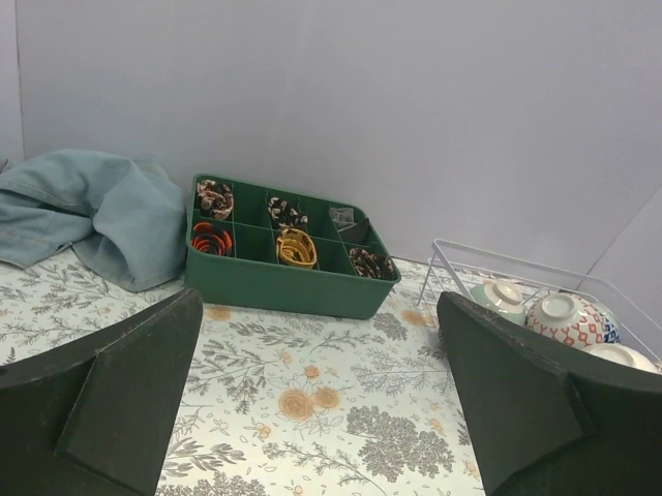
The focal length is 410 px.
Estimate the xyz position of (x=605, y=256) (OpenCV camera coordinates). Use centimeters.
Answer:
(66.2, 1.2, 94.0)

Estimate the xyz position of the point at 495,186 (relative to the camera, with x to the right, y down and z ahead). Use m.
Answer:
(0.345, -0.130, 0.804)

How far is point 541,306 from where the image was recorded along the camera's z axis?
2.144ft

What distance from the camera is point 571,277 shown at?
97.8 centimetres

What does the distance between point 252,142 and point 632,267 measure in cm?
84.9

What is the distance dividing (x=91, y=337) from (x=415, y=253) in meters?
0.81

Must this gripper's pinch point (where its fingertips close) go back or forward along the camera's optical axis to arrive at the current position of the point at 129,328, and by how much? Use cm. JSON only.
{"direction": "back", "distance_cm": 4.6}

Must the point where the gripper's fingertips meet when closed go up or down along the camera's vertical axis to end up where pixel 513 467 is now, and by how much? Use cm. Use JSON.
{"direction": "down", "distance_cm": 3.2}

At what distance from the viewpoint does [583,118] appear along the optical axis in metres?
0.75

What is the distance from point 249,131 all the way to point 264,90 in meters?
0.07

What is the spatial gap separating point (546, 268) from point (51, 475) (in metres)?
1.02

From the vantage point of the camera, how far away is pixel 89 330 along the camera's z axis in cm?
44.3

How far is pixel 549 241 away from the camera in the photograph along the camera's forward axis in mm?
906

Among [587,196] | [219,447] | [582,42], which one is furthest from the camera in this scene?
[587,196]

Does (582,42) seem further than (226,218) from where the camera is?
Yes

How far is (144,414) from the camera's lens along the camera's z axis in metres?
0.10

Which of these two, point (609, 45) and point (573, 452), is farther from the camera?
point (609, 45)

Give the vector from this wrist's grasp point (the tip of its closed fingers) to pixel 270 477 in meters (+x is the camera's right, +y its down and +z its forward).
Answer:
(-0.047, 0.192, 0.225)

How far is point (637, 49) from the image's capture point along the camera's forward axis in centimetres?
69.1

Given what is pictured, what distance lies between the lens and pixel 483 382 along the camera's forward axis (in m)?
0.11

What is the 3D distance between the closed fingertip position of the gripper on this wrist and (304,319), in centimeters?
43.4

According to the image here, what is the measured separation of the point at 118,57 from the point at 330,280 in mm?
448

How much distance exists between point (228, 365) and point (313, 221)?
33.8 cm

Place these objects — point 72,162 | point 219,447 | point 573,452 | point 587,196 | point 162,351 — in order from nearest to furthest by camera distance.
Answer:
1. point 573,452
2. point 162,351
3. point 219,447
4. point 72,162
5. point 587,196

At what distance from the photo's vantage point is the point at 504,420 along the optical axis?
98mm

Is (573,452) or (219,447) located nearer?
(573,452)

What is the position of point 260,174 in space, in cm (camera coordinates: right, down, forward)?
(-11.1, -13.7, 71.8)
